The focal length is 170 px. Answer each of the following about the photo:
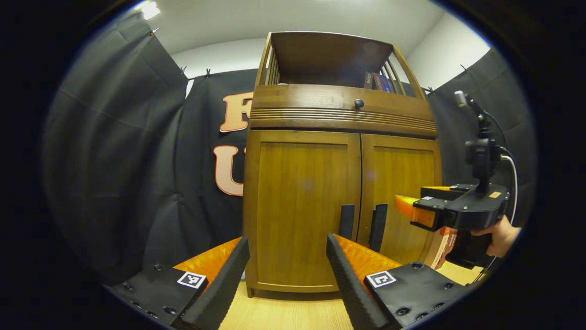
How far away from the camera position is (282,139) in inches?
15.70

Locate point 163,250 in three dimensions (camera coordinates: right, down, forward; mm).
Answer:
(-741, 569, 617)

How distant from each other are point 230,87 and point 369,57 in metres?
0.931

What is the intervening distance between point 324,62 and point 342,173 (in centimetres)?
73.4

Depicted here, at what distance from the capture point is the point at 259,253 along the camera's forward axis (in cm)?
37.7

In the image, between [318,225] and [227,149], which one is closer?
[318,225]

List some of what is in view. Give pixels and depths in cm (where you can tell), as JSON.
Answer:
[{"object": "dark vertical handle", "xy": [346, 221], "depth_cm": 34.2}, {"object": "brown wooden shoe cabinet", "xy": [342, 116], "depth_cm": 40.1}, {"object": "floor", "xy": [288, 321]}]

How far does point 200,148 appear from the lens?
3.109ft

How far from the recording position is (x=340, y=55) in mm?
653

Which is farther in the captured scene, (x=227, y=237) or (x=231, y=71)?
(x=231, y=71)

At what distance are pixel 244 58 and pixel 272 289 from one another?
1744mm

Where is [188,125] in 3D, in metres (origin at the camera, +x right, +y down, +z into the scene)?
(-0.703, -0.300, 0.930)

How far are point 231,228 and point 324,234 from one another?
28.87 inches

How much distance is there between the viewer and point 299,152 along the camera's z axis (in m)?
0.395

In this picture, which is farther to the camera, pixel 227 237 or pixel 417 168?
pixel 227 237

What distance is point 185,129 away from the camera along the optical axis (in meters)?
0.919

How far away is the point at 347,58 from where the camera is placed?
0.672 metres

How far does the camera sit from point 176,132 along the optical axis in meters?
0.886
